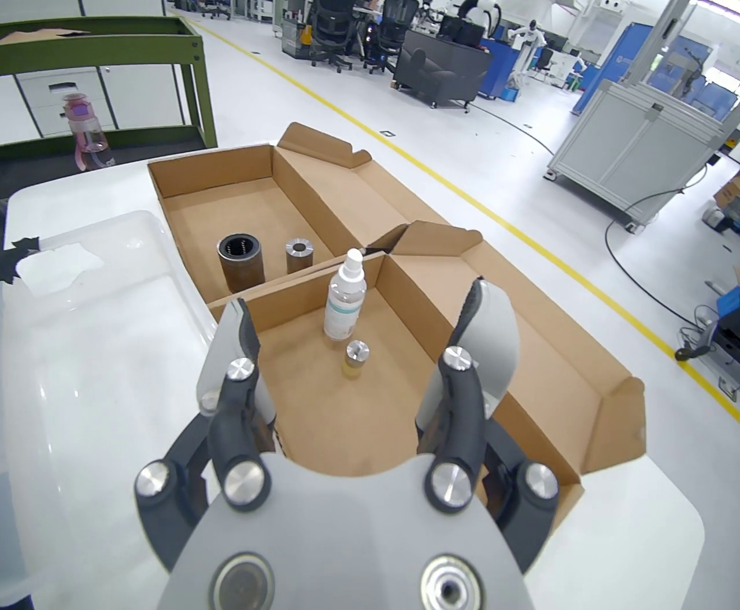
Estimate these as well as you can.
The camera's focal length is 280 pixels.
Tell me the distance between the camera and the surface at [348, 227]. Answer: 40.9 cm
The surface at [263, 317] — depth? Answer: 34.1 cm
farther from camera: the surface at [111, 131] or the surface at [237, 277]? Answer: The surface at [111, 131]
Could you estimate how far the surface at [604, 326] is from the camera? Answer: 135.4 cm
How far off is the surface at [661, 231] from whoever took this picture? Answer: 222.6 cm
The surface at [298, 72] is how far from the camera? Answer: 315.9 cm
